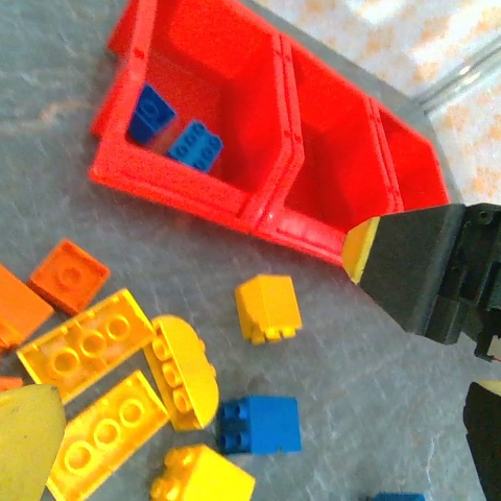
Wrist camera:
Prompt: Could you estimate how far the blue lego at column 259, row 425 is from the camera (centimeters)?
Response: about 24.0 cm

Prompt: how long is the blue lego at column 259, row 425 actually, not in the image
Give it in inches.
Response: about 2.1 in

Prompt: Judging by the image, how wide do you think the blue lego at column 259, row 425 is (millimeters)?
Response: about 32 mm

